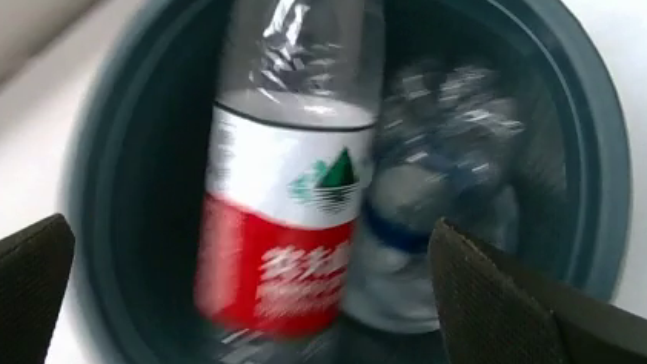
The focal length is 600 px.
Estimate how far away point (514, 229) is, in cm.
25.4
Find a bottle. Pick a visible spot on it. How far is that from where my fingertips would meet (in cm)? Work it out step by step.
Where the fingertips would meet: pixel (248, 233), depth ≈ 14.9 cm
Bottle: pixel (295, 114), depth ≈ 22.4 cm
Ahead = object depth - fingertip depth = 22.4 - 14.9 = 7.5 cm
Right of the fingertips ≈ 1.4 cm
Down from the fingertips ≈ -3.6 cm
Distance = sqrt(ahead^2 + right^2 + down^2) = sqrt(7.5^2 + 1.4^2 + (-3.6)^2) = 8.4 cm
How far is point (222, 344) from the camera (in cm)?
25.8
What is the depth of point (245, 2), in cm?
24.8
